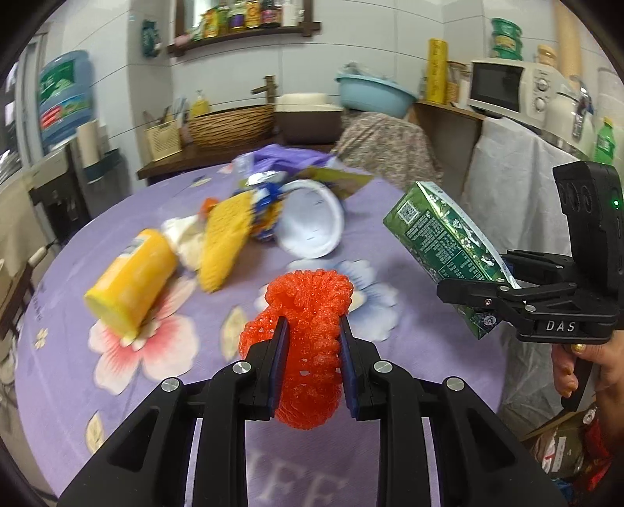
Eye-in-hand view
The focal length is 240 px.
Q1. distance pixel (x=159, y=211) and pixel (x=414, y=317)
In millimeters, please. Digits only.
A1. 445

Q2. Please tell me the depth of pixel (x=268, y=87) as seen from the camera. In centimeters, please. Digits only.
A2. 88.5

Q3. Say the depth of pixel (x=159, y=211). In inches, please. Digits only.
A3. 14.8

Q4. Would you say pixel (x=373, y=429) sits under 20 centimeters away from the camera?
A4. Yes.

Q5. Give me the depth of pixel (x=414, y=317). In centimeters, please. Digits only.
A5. 22.1

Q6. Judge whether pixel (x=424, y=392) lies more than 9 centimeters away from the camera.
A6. No.

